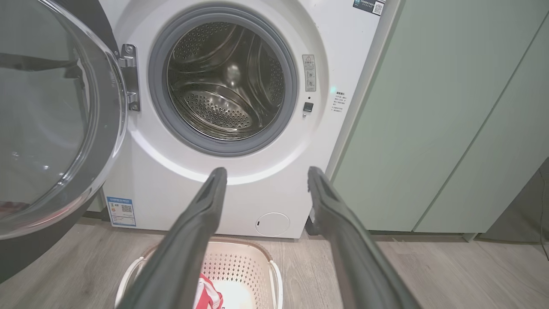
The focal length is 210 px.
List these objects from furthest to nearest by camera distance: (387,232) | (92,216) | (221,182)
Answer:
(387,232) → (92,216) → (221,182)

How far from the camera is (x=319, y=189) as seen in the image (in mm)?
88

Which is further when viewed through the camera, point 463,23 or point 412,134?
point 412,134

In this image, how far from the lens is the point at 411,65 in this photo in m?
0.492

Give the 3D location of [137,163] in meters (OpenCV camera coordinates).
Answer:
(-0.347, 0.041, 0.534)

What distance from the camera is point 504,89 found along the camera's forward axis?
561 millimetres

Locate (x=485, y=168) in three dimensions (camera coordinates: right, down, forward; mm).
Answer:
(728, 71, 695)

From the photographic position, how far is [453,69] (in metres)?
0.512

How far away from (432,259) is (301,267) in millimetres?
560

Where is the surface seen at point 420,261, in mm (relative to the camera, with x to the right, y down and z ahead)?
(569, 439, 794)

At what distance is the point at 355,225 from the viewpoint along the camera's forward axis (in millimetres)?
70

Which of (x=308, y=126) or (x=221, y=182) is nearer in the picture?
(x=221, y=182)

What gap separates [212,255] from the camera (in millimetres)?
536

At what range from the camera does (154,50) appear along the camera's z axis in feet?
1.421

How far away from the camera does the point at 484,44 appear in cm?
49.2

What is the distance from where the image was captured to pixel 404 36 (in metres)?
0.460

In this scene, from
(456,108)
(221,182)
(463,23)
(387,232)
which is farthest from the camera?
(387,232)

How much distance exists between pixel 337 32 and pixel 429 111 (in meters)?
0.342

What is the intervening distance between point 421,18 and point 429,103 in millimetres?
213

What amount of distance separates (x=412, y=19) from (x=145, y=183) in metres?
0.758

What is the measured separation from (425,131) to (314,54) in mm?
397

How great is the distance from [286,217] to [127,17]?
0.640 metres

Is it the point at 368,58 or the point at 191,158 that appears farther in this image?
the point at 191,158
